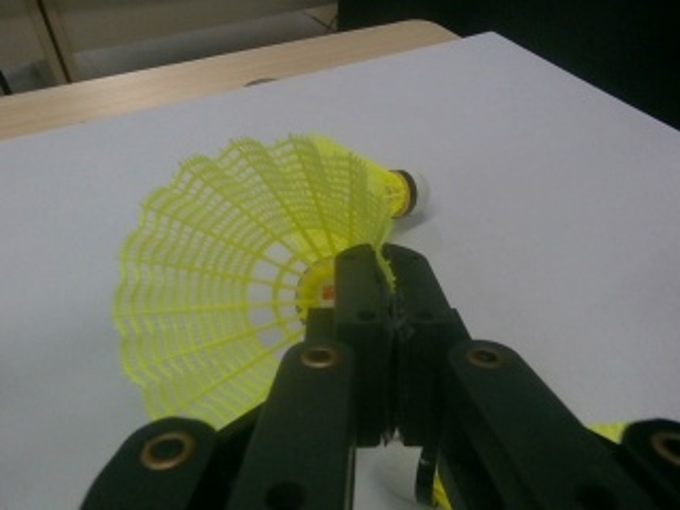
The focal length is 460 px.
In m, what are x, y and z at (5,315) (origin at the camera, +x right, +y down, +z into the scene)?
(-0.153, 0.028, 0.207)

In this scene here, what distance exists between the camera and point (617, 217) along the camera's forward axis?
290 millimetres

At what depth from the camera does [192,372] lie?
0.152 meters

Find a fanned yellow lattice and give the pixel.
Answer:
(243, 264)

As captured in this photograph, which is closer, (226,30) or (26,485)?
(26,485)

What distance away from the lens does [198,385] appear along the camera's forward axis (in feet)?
0.497

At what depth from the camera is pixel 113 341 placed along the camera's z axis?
0.664 feet

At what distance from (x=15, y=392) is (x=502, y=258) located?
0.240 meters

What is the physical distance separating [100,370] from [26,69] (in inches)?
64.86

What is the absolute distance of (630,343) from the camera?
22.6 centimetres

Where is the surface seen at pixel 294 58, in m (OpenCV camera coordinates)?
(-0.046, -0.195, 0.456)

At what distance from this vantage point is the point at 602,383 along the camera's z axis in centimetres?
21.0

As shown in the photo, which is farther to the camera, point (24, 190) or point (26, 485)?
point (24, 190)

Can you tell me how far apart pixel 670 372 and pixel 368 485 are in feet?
0.502

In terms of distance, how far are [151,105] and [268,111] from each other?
110 millimetres

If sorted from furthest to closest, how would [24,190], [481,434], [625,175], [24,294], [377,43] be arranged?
[377,43] > [625,175] > [24,190] > [24,294] > [481,434]

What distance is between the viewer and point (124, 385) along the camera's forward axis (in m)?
0.189

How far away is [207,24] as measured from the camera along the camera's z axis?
4.849 ft
